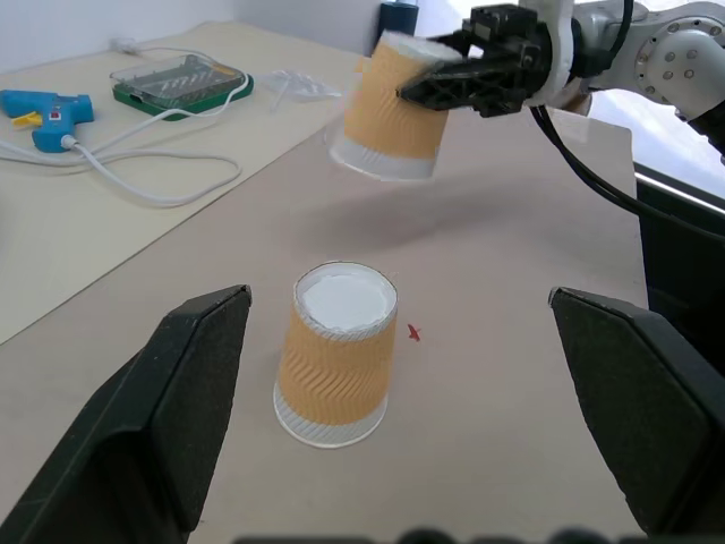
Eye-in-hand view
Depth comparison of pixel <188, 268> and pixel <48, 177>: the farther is pixel <48, 177>.
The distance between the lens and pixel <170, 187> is 44 centimetres.
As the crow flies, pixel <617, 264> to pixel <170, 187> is 44 centimetres.
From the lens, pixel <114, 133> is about 51 centimetres away.
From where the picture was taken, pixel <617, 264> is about 43 centimetres away.
